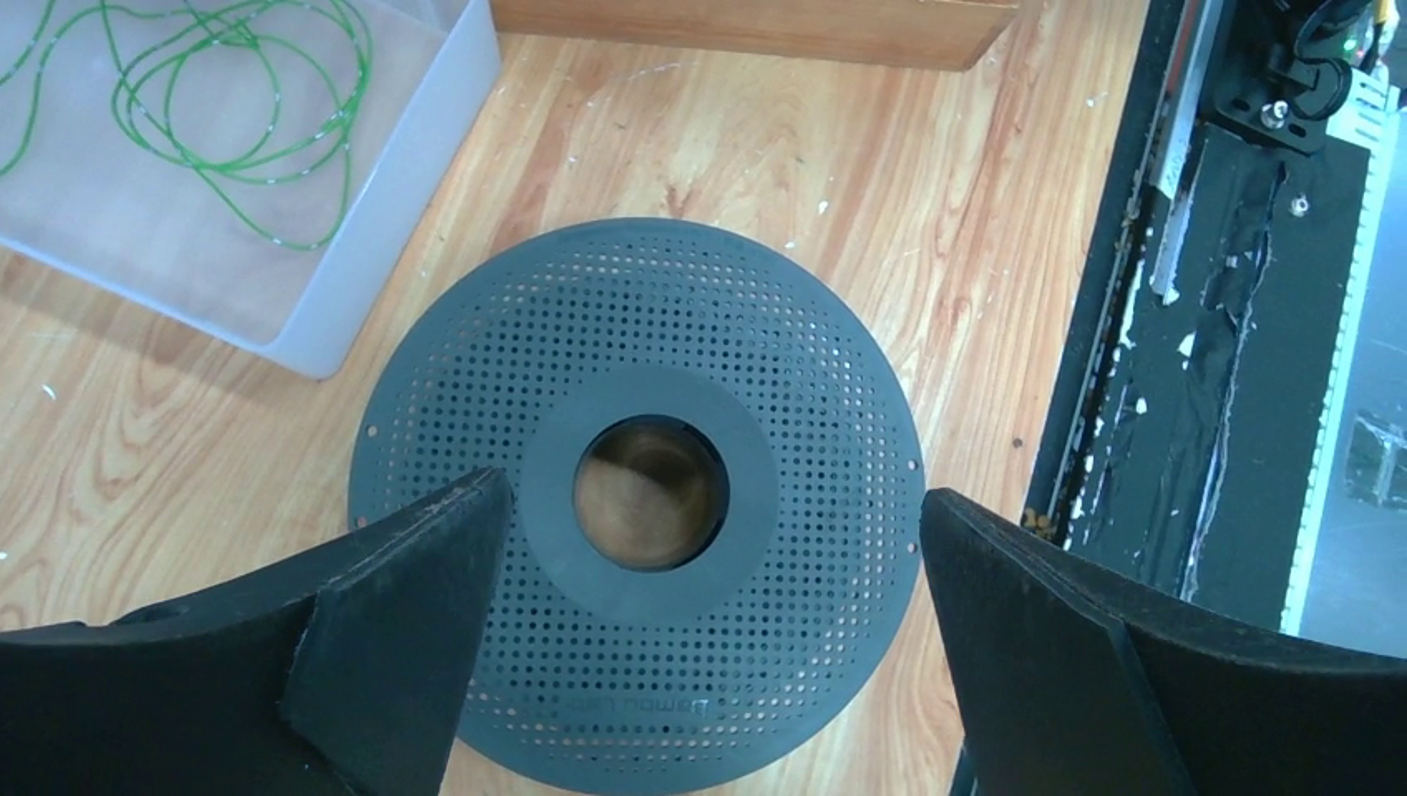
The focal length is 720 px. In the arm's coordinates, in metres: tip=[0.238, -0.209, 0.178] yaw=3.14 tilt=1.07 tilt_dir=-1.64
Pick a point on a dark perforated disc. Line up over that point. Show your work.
Dark perforated disc: at (661, 679)
Going straight down, the gripper lands at: (670, 518)
Offset right in the image ≈ -0.005 m
Offset up in the image ≈ -0.055 m
Image right, in the arm's axes = (cos(yaw), sin(yaw)) = (cos(3.14), sin(3.14)) = (-1.000, 0.002)
Image up, in the arm's axes = (-sin(yaw), cos(yaw)) = (-0.002, -1.000)
Move = offset right × image right + offset up × image up = -0.005 × (-1.000, 0.002) + (-0.055) × (-0.002, -1.000) = (0.005, 0.055) m
Goal = tip + move = (0.238, -0.209) + (0.005, 0.055) = (0.243, -0.154) m
Length of the move = √(0.005² + 0.055²) = 0.055 m
Lined up to begin with (within 0.02 m)? 0.055 ≥ 0.02, so no
